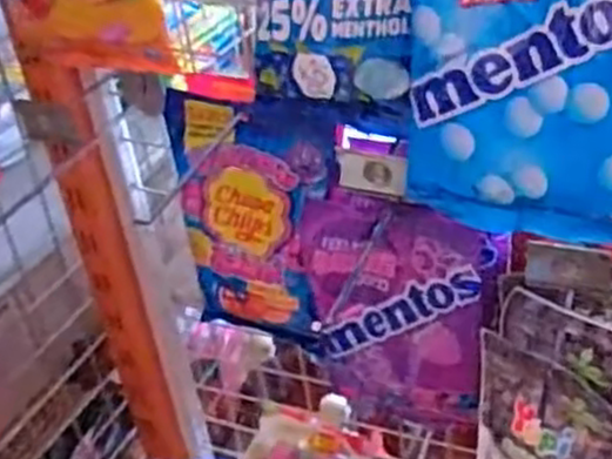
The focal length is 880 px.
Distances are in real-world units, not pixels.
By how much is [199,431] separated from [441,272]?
50.7 cm

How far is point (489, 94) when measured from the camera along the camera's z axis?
1.407ft

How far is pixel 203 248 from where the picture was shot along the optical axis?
0.731 m

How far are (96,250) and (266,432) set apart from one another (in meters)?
0.244

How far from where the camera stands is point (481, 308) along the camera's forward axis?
1.969 feet

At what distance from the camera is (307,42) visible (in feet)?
1.742

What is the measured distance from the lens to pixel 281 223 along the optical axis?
0.678 metres

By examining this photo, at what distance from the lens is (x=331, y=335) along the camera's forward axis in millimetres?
663

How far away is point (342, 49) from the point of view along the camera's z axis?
1.695 feet

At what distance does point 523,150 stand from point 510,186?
0.070 ft

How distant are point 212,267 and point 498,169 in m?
0.341

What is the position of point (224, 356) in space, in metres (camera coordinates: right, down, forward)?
(-0.105, 0.170, 1.242)

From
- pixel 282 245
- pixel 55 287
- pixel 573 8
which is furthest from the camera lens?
pixel 55 287

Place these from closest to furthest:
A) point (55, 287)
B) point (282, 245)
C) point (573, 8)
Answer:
point (573, 8)
point (282, 245)
point (55, 287)

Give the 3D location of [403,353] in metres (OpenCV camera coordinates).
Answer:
(0.073, 0.090, 0.646)

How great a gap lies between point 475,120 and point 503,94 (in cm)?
2.1

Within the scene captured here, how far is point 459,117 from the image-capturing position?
1.448ft

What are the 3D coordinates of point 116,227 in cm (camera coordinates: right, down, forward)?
(-17.3, -0.4, 85.3)

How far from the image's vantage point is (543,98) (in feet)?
1.361

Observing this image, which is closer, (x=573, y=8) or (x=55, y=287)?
(x=573, y=8)

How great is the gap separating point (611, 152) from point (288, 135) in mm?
277

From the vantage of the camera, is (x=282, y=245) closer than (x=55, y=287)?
Yes
